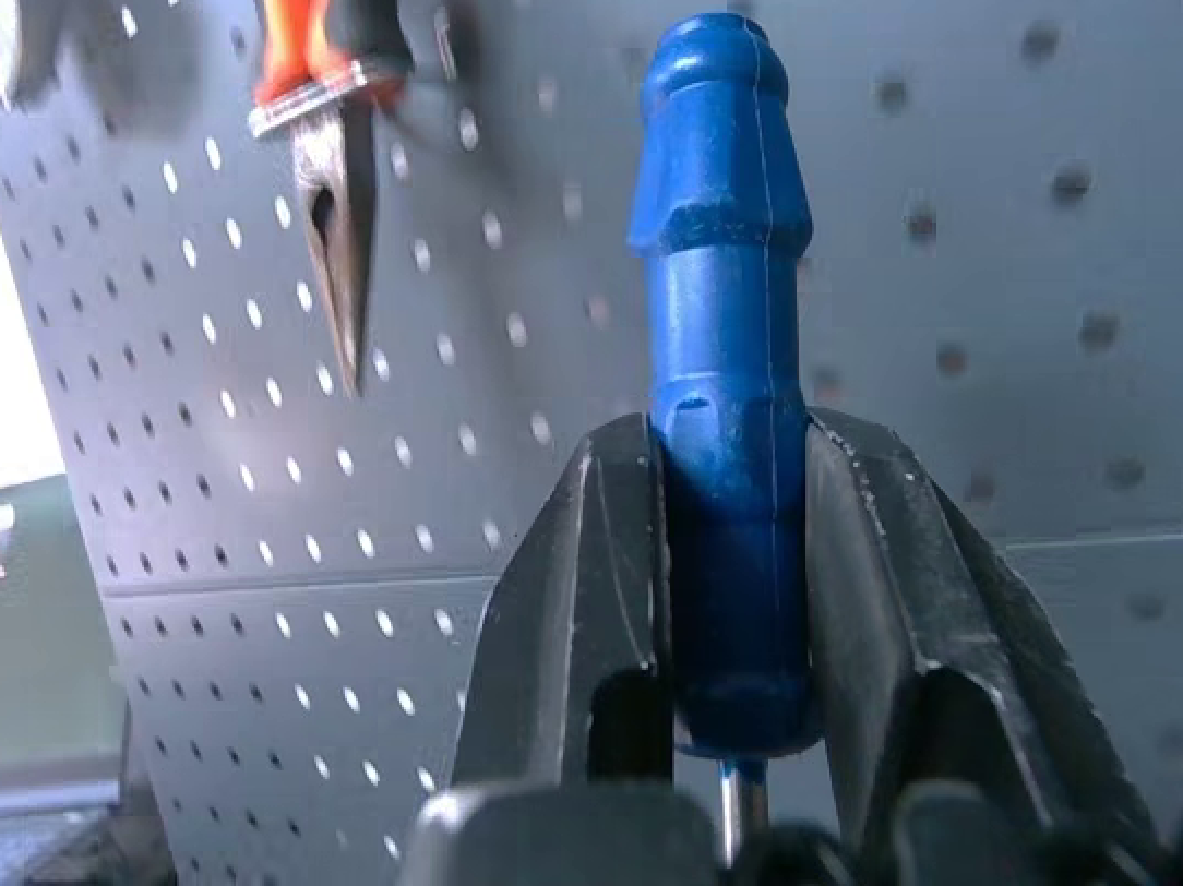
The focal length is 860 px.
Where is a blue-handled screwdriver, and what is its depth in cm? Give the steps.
Location: (721, 387)
Edge pixels: (718, 14), (728, 755)
Size in the image = √((728 - 718)² + (755 - 14)²) = 741 px
Real size ≈ 8.4 cm
Distance from the camera = focal length · real size / size in the image = 860 · 8.4 / 741 = 9.7 cm
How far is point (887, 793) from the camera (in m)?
0.07
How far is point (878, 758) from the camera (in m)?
0.07
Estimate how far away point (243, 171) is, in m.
0.25
